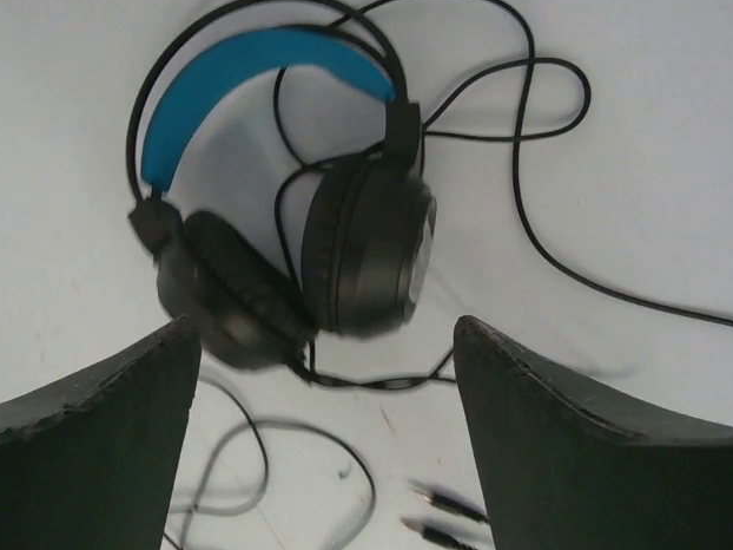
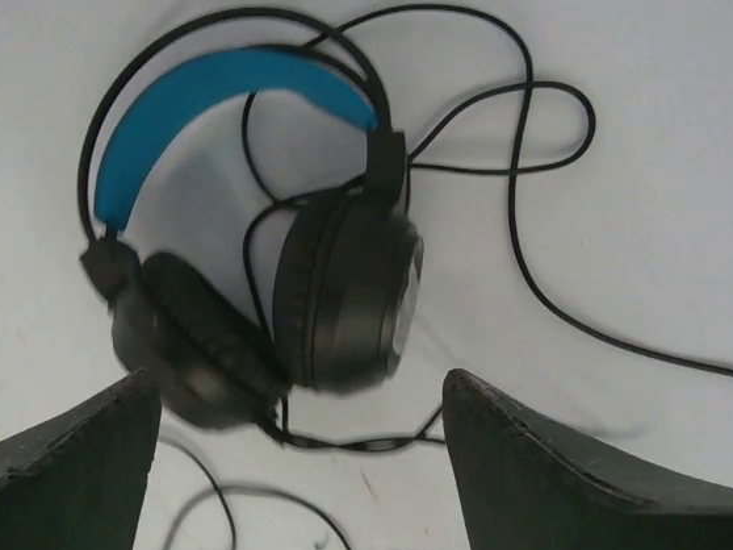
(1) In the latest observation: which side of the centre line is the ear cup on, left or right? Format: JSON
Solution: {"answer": "left"}
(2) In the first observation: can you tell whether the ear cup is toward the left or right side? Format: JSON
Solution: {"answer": "left"}
